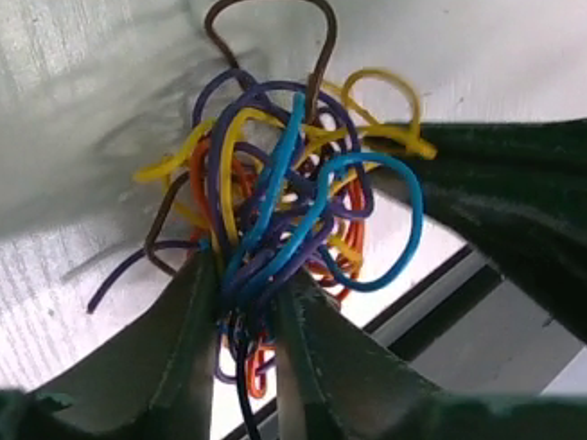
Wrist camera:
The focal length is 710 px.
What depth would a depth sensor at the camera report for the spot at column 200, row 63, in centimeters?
about 14.7 centimetres
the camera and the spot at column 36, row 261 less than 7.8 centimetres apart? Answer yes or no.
no
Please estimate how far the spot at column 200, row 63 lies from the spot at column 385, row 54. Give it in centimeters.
about 6.3 centimetres
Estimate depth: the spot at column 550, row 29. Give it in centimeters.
about 25.2 centimetres
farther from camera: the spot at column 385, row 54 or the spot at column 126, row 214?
the spot at column 385, row 54
